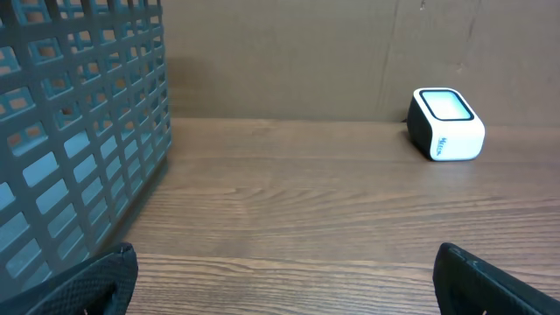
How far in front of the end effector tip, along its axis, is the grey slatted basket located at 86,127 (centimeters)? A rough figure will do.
14 centimeters
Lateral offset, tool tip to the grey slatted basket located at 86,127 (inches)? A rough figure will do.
Left 6 inches
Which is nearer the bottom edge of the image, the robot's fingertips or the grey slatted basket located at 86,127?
The robot's fingertips
